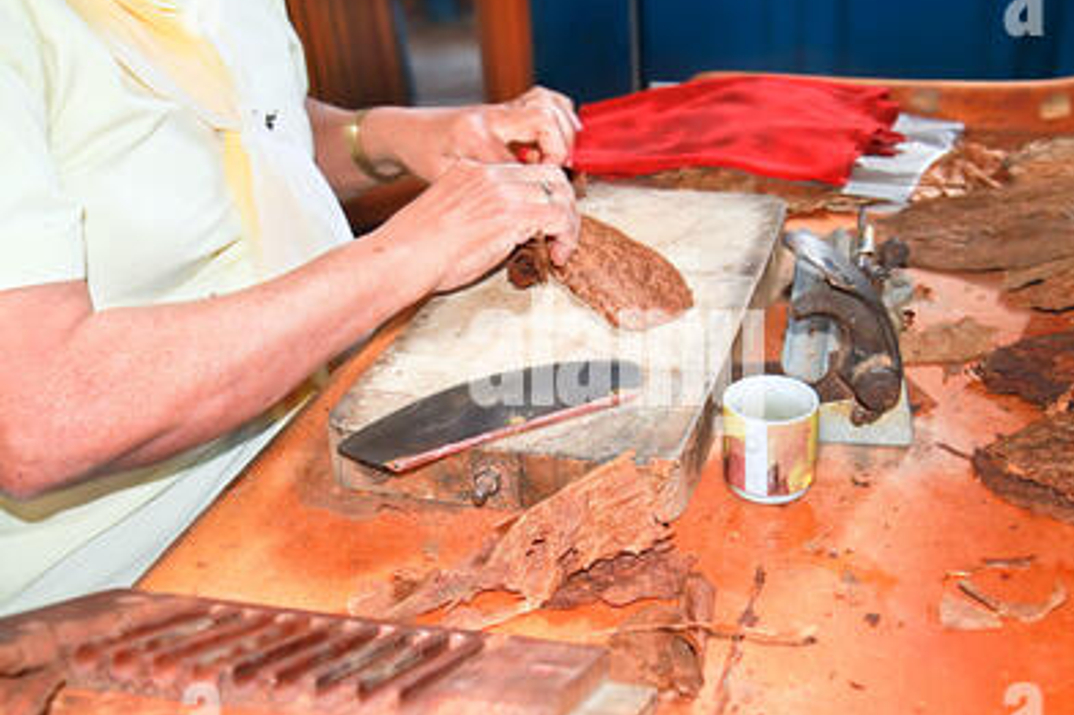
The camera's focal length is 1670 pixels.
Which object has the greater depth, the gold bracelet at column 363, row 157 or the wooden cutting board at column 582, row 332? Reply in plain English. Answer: The gold bracelet is the farther one.
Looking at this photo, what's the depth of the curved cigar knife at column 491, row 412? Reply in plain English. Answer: Its depth is about 902mm.
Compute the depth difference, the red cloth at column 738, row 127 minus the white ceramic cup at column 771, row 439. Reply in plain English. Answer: It's 422mm deeper.
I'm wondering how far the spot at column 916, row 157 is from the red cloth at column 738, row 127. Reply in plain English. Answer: Best guess: 140mm.
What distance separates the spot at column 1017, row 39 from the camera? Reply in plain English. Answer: Approximately 1672mm.
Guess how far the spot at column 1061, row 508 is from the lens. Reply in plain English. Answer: Approximately 866mm.
